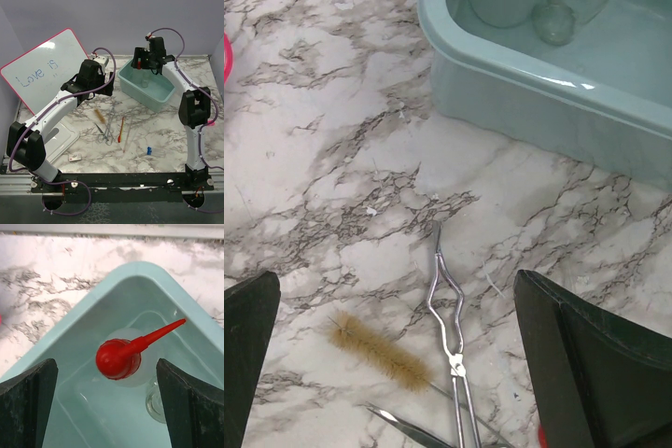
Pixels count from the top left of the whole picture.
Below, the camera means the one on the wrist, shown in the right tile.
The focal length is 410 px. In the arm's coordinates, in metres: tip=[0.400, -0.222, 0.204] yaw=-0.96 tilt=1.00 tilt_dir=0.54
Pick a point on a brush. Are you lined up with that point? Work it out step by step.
Brush: at (381, 353)
Where the gripper would land if it went straight down: (381, 280)
Offset right in the picture ≈ -0.002 m
Offset up in the picture ≈ -0.056 m
Picture right, in the arm's axes = (cos(yaw), sin(yaw)) = (cos(-0.96), sin(-0.96)) = (0.574, -0.819)
Picture up, in the arm's axes = (-sin(yaw), cos(yaw)) = (0.819, 0.574)
Move = offset right × picture right + offset up × picture up = -0.002 × (0.574, -0.819) + (-0.056) × (0.819, 0.574) = (-0.047, -0.031) m
Goal = tip + move = (0.400, -0.222) + (-0.047, -0.031) = (0.353, -0.253) m
Length of the move = √((-0.047)² + (-0.031)²) = 0.056 m
Lined up (within 0.02 m)? 0.056 ≥ 0.02, so no
